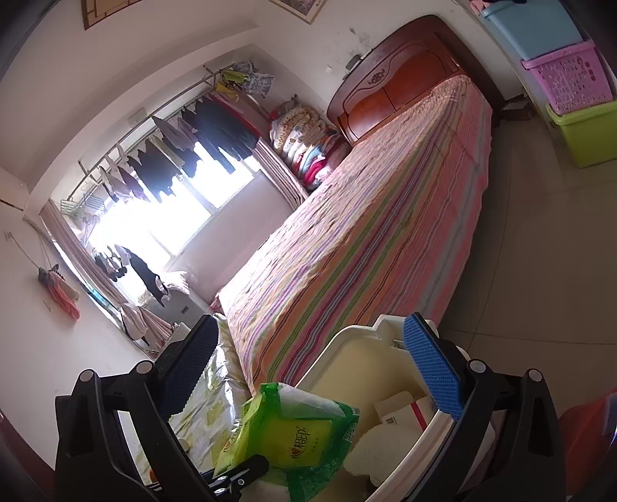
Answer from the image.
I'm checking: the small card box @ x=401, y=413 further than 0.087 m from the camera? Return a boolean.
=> True
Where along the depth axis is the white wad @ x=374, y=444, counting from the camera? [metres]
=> 0.18 m.
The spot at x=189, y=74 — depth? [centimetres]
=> 195 cm.
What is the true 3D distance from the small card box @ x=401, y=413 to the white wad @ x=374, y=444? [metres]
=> 0.05 m.
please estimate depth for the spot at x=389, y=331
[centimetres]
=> 21 cm.
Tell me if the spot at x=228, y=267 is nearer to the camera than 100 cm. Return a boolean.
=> False
